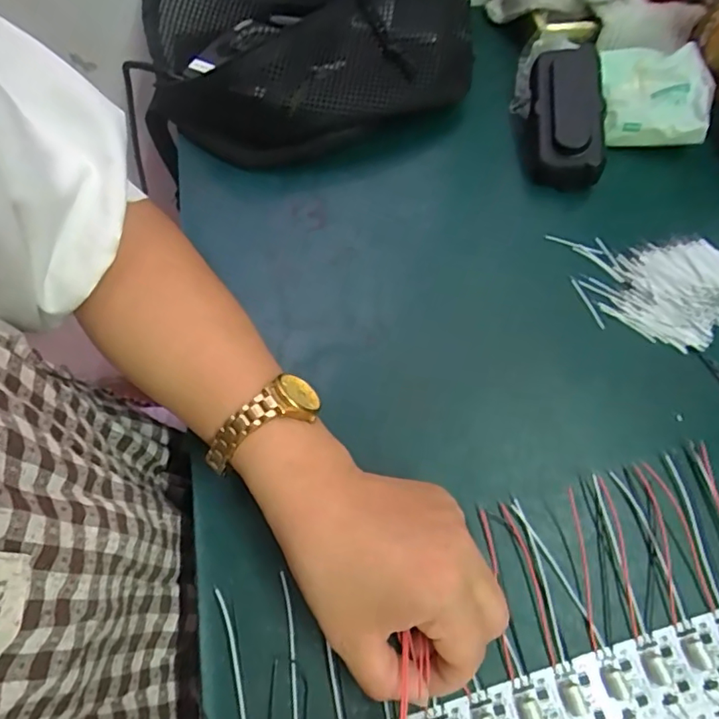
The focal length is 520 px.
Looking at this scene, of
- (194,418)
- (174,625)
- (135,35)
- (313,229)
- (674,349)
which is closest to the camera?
(194,418)

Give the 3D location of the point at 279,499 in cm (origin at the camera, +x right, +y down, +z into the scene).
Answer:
(-3.6, 6.3, 23.5)

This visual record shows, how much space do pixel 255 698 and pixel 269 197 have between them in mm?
321

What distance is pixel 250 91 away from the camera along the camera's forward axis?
358mm

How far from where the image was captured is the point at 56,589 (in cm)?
19.2

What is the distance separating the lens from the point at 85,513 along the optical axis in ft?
0.699

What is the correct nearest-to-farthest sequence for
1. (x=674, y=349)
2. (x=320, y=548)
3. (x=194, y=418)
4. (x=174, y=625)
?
(x=320, y=548)
(x=194, y=418)
(x=174, y=625)
(x=674, y=349)

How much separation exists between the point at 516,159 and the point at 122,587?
0.382m

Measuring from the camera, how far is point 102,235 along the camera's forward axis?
270mm

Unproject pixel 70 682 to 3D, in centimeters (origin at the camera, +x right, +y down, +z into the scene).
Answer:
(-11.8, 13.1, 21.4)

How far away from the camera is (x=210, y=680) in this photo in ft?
0.831

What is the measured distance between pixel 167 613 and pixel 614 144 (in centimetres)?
43.5

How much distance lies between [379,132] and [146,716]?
0.389m

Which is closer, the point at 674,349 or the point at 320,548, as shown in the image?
the point at 320,548

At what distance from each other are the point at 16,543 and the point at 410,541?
14.4 centimetres

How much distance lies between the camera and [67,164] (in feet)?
0.906

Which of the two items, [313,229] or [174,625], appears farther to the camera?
[313,229]

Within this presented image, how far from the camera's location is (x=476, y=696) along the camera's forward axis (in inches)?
9.92

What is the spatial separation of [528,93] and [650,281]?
0.572ft

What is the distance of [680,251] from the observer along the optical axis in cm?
34.7

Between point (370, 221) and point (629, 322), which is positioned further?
point (370, 221)

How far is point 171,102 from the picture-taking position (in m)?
0.401

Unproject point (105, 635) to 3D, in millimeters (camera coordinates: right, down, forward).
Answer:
(-114, 124, 236)
